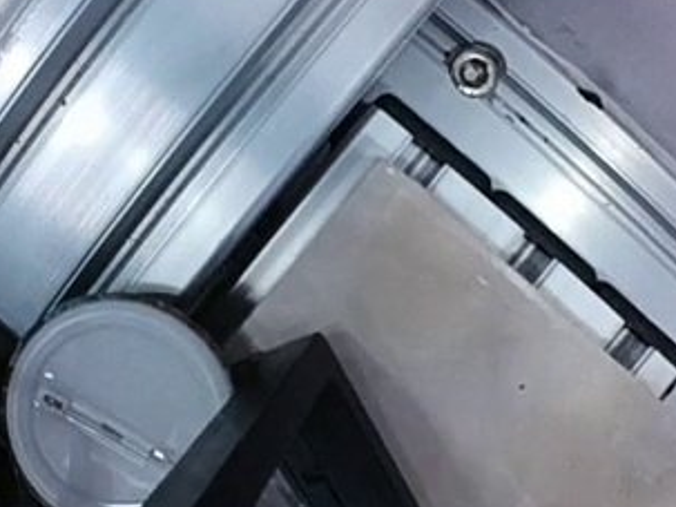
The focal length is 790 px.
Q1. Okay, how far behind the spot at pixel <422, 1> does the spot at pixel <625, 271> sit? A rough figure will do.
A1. 5 cm.

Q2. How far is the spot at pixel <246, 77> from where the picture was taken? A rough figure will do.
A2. 14 cm.

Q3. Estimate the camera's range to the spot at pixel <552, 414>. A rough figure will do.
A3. 14 cm.

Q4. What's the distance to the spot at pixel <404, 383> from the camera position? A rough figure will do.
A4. 14 cm.

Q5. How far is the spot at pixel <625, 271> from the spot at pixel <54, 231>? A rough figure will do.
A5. 14 cm.

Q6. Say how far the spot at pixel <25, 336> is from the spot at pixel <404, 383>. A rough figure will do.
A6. 7 cm.

